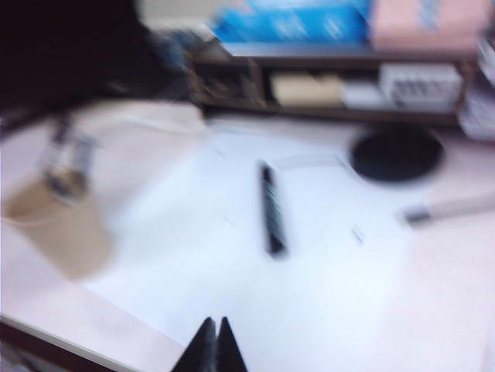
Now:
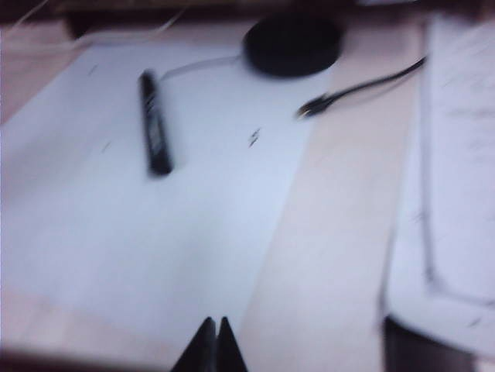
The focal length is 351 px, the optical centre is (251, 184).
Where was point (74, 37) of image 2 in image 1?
[204, 122]
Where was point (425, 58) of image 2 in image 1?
out of view
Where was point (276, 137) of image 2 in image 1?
[379, 240]
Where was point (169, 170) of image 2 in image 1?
[283, 254]
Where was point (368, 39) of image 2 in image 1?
[468, 158]
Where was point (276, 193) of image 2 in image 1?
[380, 294]
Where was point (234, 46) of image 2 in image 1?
[340, 147]
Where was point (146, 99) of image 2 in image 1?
[266, 188]
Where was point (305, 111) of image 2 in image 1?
[407, 219]
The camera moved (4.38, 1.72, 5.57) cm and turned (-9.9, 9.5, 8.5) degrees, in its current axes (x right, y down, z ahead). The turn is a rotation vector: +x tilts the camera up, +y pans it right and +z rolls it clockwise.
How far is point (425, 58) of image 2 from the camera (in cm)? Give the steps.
In image 1: out of view, so can't triangulate
Estimated depth ≈ 32.6 cm
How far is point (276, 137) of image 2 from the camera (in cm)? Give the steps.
In image 1: (379, 240)
Lens distortion: small
Without the rotation = (379, 240) rotated by (9.9, -9.5, -8.5) degrees = (318, 164)
Shift in x = 318 - 276 = 42 px
Pixels from centre = 318 - 251 = 67 px
Depth = (focal length * move right - pixels from centre * move ahead) / shift = (351 * 4.38 - 67 * 5.57) / 42 = (1537.38 - 373.19) / 42 = 1164.19 / 42 = 27.7 cm
